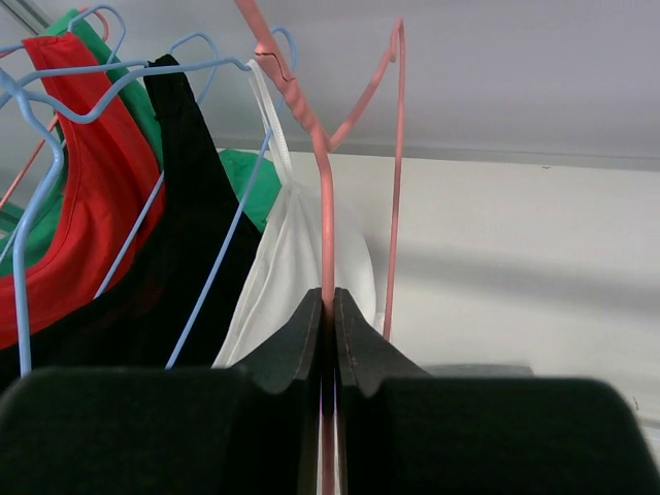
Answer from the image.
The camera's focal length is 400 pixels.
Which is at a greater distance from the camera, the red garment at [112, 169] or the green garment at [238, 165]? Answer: green garment
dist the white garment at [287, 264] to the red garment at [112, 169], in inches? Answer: 9.6
